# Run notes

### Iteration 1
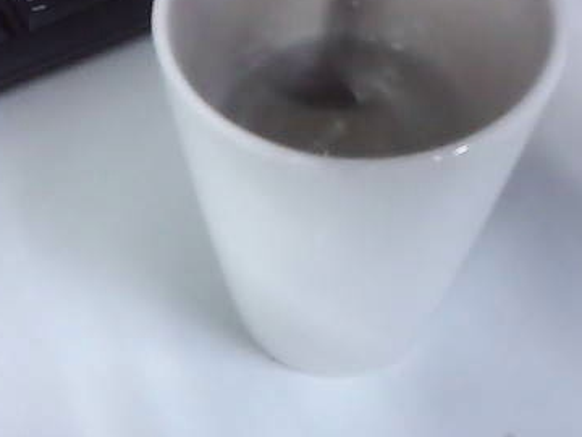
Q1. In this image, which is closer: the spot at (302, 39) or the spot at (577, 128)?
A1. The spot at (302, 39)

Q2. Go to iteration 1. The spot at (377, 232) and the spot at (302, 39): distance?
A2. 6.7cm


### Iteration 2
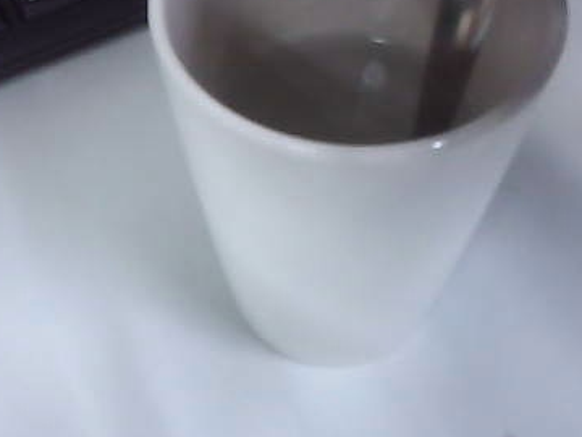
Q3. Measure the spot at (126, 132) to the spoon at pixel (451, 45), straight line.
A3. 14.6cm

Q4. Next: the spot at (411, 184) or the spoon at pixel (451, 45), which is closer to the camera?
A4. The spot at (411, 184)

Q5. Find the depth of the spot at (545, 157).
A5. 27.2cm

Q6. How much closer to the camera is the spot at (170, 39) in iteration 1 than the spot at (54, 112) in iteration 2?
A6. 14.7cm

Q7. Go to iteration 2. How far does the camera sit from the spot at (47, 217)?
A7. 26.0cm


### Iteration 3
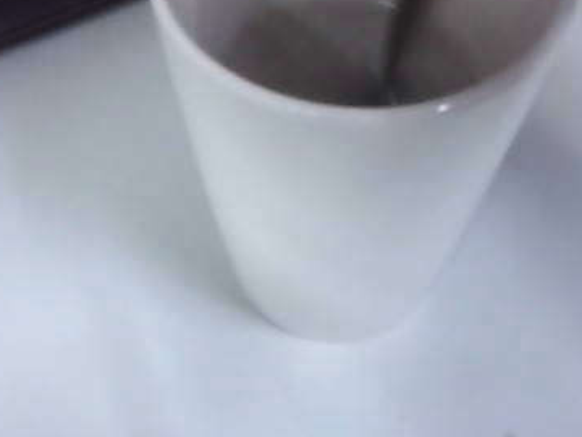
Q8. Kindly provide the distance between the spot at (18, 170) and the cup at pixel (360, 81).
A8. 13.3cm

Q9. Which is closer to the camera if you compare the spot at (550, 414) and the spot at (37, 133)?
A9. The spot at (550, 414)

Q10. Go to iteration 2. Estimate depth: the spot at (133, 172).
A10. 27.0cm


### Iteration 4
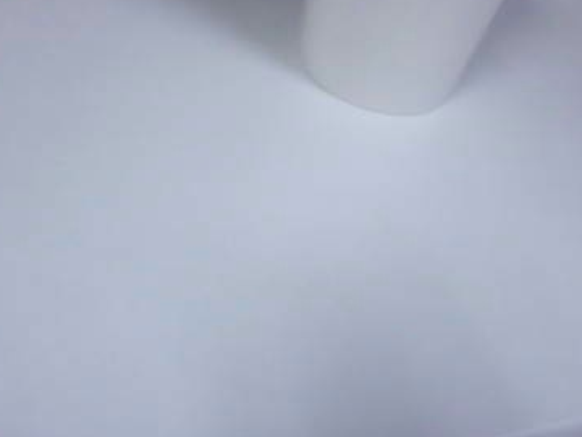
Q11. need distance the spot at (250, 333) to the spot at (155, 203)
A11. 5.4cm

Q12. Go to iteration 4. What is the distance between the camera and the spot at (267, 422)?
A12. 18.0cm

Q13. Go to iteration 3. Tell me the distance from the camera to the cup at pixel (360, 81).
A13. 19.8cm

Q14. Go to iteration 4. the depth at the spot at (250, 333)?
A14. 19.7cm

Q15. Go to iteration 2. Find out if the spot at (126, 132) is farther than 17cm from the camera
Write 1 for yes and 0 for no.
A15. 1

